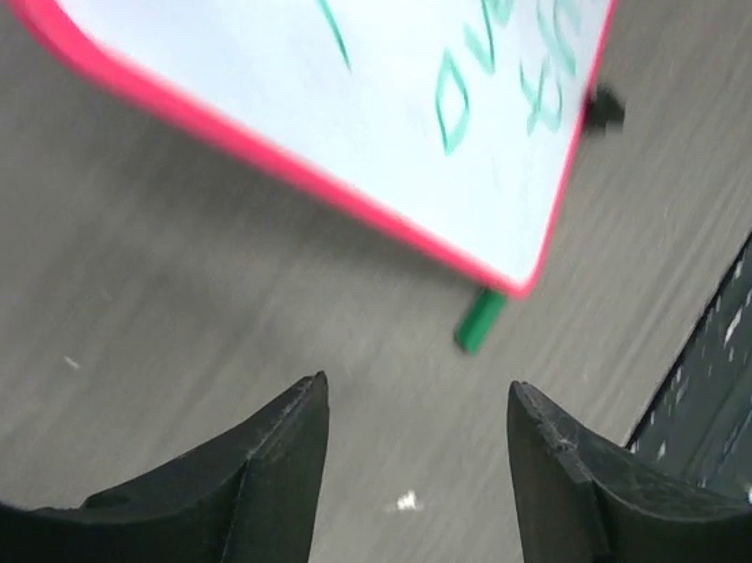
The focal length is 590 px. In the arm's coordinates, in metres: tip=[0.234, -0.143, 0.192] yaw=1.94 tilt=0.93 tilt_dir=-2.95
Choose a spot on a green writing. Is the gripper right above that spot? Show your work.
Green writing: at (452, 79)
Spot straight below the gripper: (346, 365)
Offset right in the picture ≈ 0.025 m
Offset up in the picture ≈ 0.107 m
Picture right, in the arm's axes = (cos(yaw), sin(yaw)) = (cos(1.94), sin(1.94)) = (-0.361, 0.933)
Picture up, in the arm's axes = (-sin(yaw), cos(yaw)) = (-0.933, -0.361)
Move = offset right × picture right + offset up × picture up = 0.025 × (-0.361, 0.933) + 0.107 × (-0.933, -0.361) = (-0.109, -0.015) m
Target = tip + move = (0.234, -0.143) + (-0.109, -0.015) = (0.125, -0.158) m
Distance to move = √((-0.109)² + (-0.015)²) = 0.110 m
Lined up (within 0.02 m)? 0.110 ≥ 0.02, so no
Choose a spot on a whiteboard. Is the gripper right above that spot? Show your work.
Whiteboard: at (399, 96)
Spot straight below the gripper: (346, 365)
Offset right in the picture ≈ 0.002 m
Offset up in the picture ≈ 0.091 m
Picture right, in the arm's axes = (cos(yaw), sin(yaw)) = (cos(1.94), sin(1.94)) = (-0.361, 0.933)
Picture up, in the arm's axes = (-sin(yaw), cos(yaw)) = (-0.933, -0.361)
Move = offset right × picture right + offset up × picture up = 0.002 × (-0.361, 0.933) + 0.091 × (-0.933, -0.361) = (-0.086, -0.031) m
Target = tip + move = (0.234, -0.143) + (-0.086, -0.031) = (0.148, -0.174) m
Distance to move = √((-0.086)² + (-0.031)²) = 0.091 m
Lined up (within 0.02 m)? 0.091 ≥ 0.02, so no
